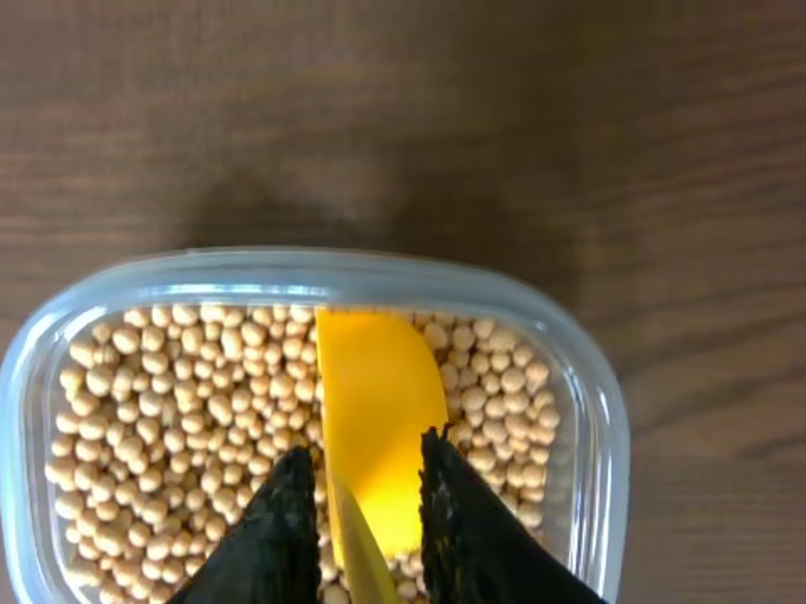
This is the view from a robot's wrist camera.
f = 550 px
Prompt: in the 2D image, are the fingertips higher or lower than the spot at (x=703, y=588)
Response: higher

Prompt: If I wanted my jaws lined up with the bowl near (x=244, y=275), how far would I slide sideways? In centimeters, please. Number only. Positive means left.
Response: +2.6

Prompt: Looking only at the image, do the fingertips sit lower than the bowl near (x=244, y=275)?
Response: yes

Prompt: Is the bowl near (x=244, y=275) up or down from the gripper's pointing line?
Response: up

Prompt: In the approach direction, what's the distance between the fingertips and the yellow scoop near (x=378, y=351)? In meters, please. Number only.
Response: 0.046

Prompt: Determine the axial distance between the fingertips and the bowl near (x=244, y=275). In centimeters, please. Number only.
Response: 5.2

